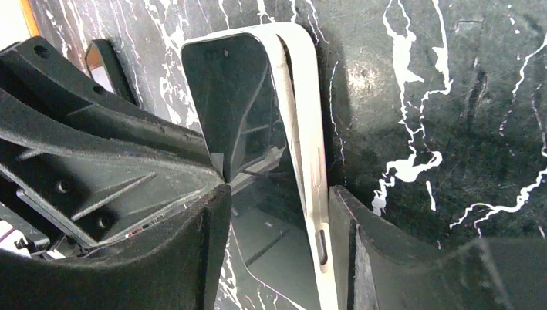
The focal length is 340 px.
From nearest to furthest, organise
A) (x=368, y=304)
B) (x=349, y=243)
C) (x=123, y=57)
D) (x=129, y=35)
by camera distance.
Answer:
1. (x=368, y=304)
2. (x=349, y=243)
3. (x=129, y=35)
4. (x=123, y=57)

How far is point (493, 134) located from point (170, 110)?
22.4cm

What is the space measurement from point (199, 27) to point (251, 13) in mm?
49

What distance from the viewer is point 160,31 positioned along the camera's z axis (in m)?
0.224

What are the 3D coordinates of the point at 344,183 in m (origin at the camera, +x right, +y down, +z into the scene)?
(0.031, 0.012, 0.145)

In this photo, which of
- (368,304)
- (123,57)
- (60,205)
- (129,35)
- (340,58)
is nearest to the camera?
(368,304)

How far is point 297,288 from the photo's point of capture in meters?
0.177

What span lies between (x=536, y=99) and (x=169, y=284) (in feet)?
0.323

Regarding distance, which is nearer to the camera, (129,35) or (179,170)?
(179,170)

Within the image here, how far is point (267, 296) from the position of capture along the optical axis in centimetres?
26.0

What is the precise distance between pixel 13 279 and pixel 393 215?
0.120 m

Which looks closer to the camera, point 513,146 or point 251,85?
point 513,146

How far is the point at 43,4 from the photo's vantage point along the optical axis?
450mm

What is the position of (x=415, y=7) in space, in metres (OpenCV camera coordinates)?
(0.041, -0.043, 0.094)

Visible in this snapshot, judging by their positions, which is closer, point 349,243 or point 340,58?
point 349,243

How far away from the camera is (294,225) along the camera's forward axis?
0.505 feet

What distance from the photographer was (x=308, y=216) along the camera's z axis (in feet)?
0.468

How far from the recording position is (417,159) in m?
0.113

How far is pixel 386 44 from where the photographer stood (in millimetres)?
105

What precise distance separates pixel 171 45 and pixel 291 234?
146mm

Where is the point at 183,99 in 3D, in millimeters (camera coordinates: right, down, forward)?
(-62, -39, 237)

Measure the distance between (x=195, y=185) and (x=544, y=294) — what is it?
171 mm

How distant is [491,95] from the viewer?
8.7 cm
